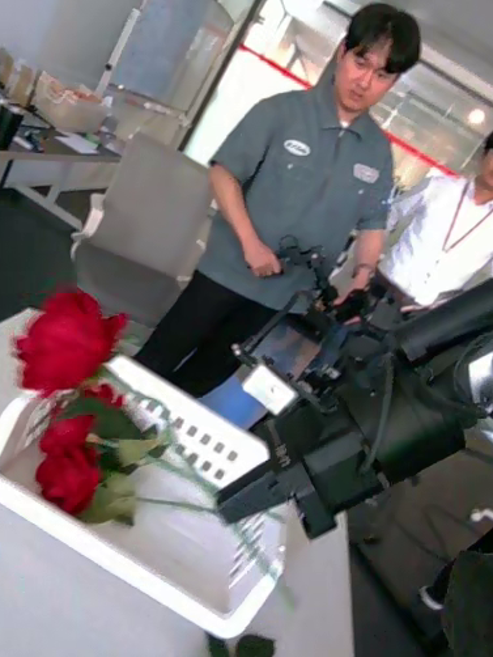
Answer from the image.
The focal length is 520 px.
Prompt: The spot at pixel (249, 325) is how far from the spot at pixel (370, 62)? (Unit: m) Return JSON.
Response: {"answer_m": 0.81}

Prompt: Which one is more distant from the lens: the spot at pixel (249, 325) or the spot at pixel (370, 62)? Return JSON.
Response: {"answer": "spot at pixel (249, 325)"}

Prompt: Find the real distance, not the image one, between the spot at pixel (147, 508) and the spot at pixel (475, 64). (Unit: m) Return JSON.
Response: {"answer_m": 5.36}

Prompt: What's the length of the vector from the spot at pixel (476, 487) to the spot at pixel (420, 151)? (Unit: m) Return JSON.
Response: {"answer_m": 2.97}

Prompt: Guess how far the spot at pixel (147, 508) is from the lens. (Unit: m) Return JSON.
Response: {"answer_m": 0.72}

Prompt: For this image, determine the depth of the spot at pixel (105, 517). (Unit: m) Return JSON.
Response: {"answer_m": 0.65}

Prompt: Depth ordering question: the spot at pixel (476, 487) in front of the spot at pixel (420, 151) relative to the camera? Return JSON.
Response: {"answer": true}

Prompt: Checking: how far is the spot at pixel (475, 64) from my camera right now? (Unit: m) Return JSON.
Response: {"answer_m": 4.75}

